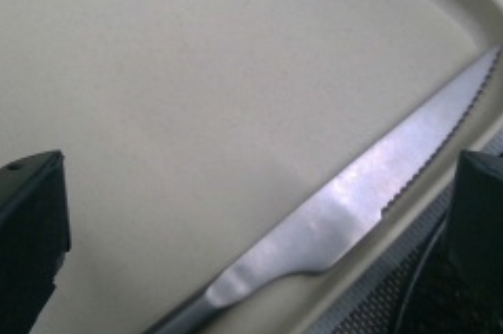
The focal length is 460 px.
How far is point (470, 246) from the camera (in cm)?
8.7
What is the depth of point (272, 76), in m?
0.17
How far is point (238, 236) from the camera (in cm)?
15.5
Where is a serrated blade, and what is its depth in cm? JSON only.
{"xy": [337, 211], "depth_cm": 15.2}
